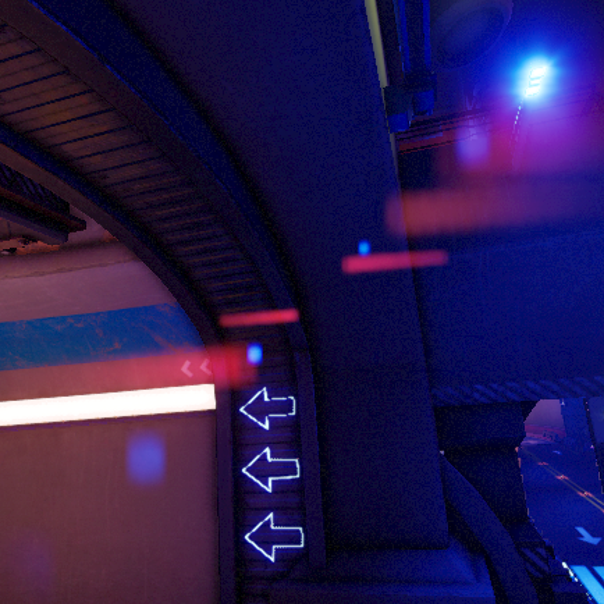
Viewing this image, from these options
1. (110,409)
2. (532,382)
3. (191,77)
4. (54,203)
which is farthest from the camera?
(110,409)

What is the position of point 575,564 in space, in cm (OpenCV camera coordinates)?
(1203, 1151, 1935)

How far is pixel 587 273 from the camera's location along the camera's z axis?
9.71 m

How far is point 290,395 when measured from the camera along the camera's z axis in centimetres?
1075

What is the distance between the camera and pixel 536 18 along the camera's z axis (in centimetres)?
7364

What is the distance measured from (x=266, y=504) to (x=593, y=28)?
325 feet

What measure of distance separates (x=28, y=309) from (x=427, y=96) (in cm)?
1027

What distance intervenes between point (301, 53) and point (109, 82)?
2.33 meters

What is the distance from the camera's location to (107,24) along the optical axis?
182 inches

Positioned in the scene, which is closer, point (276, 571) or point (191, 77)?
point (191, 77)

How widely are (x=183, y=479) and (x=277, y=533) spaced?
2974mm

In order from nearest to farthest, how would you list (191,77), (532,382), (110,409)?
1. (191,77)
2. (532,382)
3. (110,409)

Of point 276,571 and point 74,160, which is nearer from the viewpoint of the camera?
point 74,160

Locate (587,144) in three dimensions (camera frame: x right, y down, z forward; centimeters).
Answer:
(633, -350, 957)

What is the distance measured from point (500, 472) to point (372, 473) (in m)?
4.81

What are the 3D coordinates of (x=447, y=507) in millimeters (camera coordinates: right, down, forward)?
(3563, 5005, 10845)

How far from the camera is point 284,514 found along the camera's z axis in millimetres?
10255

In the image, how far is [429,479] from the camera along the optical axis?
9545 mm

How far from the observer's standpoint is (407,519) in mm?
9532

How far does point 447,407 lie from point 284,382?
510cm

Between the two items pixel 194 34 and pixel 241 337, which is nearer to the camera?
pixel 194 34

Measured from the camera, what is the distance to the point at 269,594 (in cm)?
941

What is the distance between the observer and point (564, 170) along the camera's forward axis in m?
9.61
